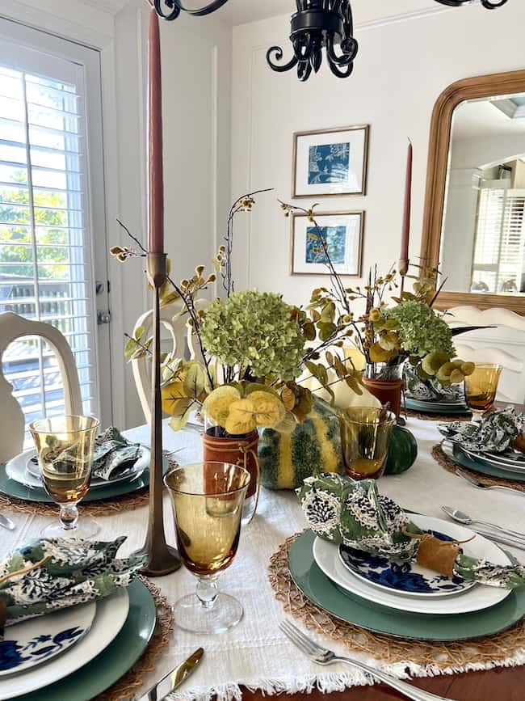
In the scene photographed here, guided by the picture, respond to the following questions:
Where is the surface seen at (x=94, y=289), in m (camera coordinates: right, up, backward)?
(-0.78, 0.28, -2.52)

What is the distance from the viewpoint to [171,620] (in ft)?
1.95

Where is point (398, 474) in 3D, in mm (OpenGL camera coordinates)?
(260, -236, -1035)

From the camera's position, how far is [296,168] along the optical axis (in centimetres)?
303

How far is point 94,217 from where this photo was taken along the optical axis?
250 centimetres

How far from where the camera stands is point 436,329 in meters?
1.09

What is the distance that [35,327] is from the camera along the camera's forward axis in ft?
4.28

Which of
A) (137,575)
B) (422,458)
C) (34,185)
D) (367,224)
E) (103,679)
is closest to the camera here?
(103,679)

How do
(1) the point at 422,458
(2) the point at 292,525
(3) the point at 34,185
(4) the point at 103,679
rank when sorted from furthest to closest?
(3) the point at 34,185 > (1) the point at 422,458 > (2) the point at 292,525 > (4) the point at 103,679

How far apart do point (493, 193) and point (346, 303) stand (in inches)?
69.6

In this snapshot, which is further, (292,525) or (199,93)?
(199,93)

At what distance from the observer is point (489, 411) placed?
1335 millimetres

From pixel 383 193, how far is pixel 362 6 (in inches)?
36.1

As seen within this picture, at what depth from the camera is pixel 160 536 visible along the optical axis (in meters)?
0.70

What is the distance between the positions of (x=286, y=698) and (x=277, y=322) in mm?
440

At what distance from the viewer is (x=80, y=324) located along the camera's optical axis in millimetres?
2490

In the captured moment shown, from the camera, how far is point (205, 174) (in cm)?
315

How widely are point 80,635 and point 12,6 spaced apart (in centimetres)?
234

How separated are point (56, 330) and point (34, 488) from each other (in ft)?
1.82

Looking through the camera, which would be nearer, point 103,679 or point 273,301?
point 103,679

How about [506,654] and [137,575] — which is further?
[137,575]

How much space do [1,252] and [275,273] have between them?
1547 millimetres

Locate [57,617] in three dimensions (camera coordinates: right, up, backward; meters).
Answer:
(-0.21, -0.27, -0.55)
